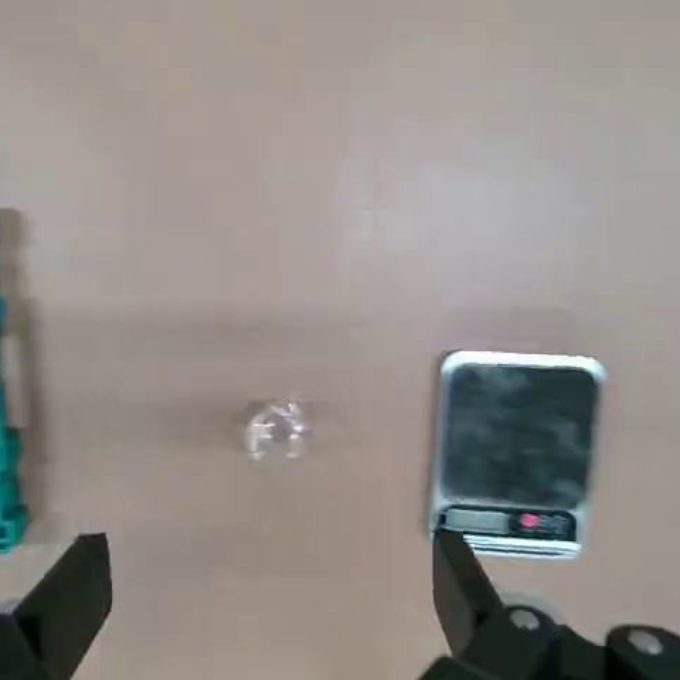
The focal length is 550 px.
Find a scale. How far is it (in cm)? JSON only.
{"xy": [517, 414], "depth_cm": 50.8}
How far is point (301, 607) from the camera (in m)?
0.58
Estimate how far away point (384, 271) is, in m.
0.53
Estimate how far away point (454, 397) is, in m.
0.51
